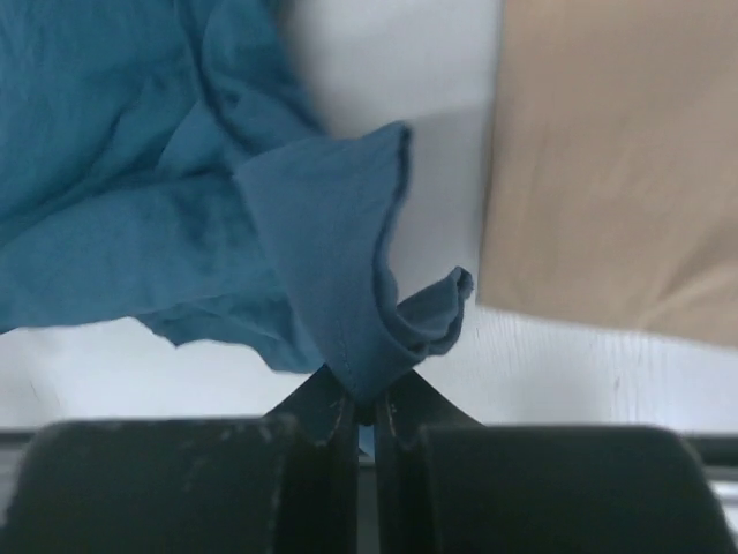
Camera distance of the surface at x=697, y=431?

31.3cm.

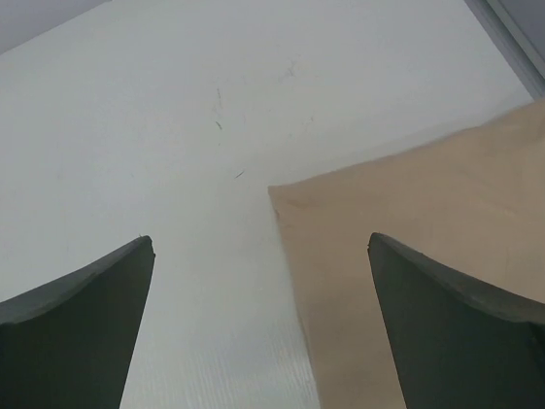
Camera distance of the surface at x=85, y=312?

9.1cm.

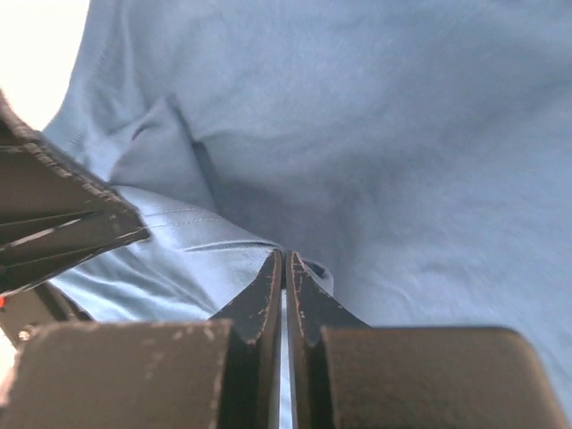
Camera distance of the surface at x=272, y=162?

20.3cm.

